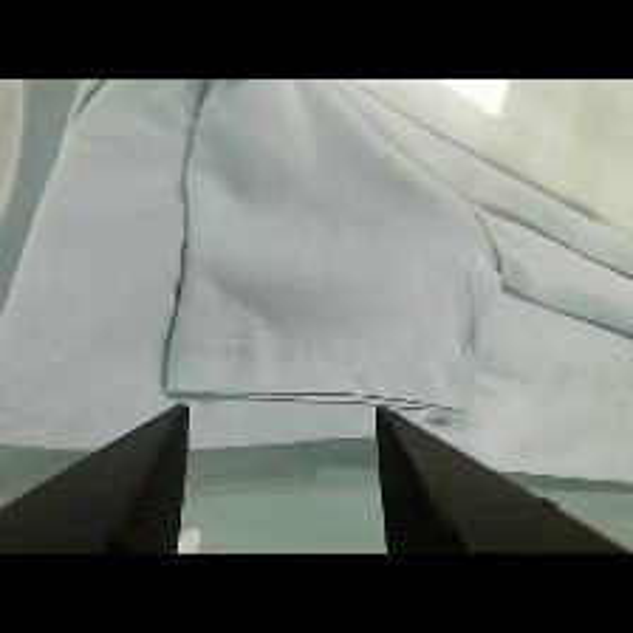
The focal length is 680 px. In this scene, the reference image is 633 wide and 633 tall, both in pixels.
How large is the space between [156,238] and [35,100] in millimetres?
69

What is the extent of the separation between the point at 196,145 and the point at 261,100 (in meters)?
0.041

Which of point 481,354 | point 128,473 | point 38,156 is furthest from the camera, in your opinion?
point 481,354

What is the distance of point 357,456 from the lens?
344 millimetres

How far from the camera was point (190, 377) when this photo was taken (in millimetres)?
292

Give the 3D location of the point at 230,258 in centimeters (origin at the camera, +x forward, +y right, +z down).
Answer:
(30.2, -2.9, -3.1)

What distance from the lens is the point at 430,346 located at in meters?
0.372

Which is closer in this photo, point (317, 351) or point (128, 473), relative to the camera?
point (128, 473)

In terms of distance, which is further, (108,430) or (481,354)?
(481,354)

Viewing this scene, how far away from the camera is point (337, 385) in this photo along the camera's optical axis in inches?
13.24

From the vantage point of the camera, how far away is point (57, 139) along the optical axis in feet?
0.851

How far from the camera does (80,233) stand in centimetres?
26.5

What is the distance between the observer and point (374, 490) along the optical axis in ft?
1.152

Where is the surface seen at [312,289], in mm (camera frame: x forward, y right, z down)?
(327, 8, -18)

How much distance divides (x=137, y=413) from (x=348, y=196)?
149 mm

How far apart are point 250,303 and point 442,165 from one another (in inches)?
5.68

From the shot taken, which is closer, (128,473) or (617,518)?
(128,473)

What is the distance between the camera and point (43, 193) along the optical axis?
0.843 feet

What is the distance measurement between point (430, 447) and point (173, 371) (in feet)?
0.662

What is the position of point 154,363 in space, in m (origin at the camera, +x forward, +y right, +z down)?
(0.282, -0.058, 0.015)

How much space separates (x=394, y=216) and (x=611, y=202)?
0.201 m

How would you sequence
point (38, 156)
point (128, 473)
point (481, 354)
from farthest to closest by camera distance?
1. point (481, 354)
2. point (38, 156)
3. point (128, 473)

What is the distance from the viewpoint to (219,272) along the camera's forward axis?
0.298 metres
